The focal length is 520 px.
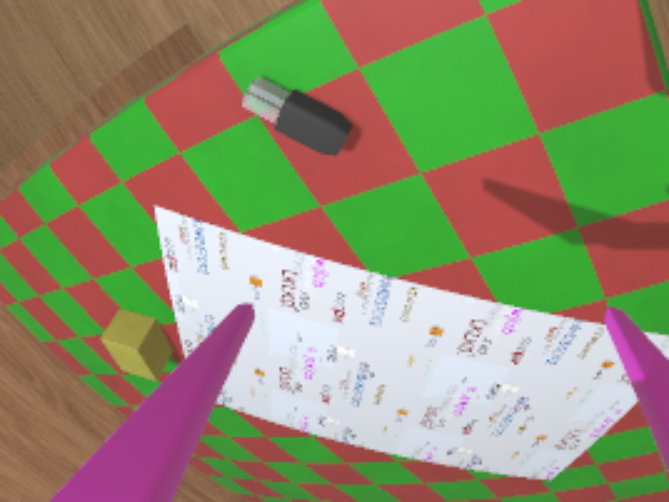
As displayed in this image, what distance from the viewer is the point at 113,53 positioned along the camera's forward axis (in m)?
1.066

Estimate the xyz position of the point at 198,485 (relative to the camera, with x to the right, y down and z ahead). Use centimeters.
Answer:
(-22.2, 37.2, 76.2)

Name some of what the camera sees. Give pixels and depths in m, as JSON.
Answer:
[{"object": "block", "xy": [138, 343], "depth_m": 0.332}, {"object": "plug", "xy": [298, 116], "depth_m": 0.187}]

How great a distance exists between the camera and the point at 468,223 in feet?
0.708

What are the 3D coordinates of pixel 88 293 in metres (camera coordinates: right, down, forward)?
(-0.180, 0.037, 0.358)

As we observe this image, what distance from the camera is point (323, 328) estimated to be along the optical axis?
0.296 m

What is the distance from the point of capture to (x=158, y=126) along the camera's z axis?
0.227m

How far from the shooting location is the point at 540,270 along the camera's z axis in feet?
0.736

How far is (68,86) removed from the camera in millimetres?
1175

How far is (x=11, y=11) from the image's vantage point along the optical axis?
1.070 metres

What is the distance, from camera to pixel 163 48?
2.946 feet
